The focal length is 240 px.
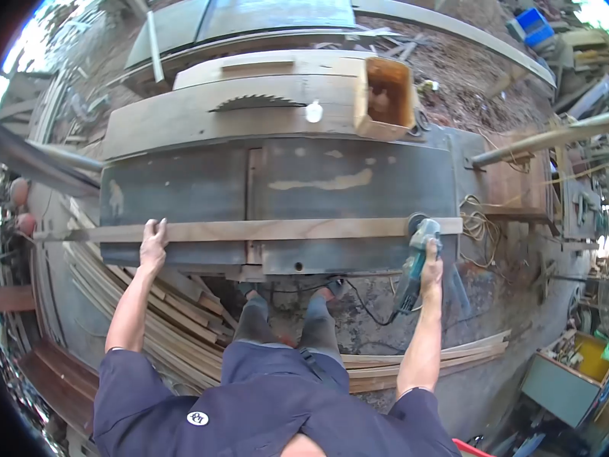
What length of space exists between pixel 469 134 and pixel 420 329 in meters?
1.614

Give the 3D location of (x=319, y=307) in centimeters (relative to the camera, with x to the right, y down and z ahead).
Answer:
(7.4, 41.0, 117.6)

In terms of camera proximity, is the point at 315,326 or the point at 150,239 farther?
the point at 315,326

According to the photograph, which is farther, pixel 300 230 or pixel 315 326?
pixel 315 326

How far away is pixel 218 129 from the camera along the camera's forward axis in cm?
56.4

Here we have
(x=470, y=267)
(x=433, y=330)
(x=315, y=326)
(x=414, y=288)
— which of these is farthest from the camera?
(x=470, y=267)

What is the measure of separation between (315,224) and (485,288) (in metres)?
1.707

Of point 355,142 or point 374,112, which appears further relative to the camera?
point 355,142

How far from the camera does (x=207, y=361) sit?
4.200ft

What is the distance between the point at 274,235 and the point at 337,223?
0.164 m

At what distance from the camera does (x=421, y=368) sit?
1.227 ft

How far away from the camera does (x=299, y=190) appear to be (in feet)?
2.015

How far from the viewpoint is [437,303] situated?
450 millimetres

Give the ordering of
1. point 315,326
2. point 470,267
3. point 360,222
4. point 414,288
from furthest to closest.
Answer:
point 470,267
point 315,326
point 360,222
point 414,288

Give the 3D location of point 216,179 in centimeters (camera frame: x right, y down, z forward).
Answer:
(-24.2, -13.3, 60.1)

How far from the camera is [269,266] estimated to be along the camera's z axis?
61.2 centimetres

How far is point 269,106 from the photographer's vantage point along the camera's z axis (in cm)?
54.7

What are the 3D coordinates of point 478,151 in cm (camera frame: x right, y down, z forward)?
(136.0, -61.5, 139.1)

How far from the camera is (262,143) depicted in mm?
597

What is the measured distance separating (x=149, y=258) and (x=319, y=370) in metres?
0.499

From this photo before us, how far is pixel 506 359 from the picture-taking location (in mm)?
1377

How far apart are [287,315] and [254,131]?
1117mm

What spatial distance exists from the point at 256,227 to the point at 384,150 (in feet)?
1.353
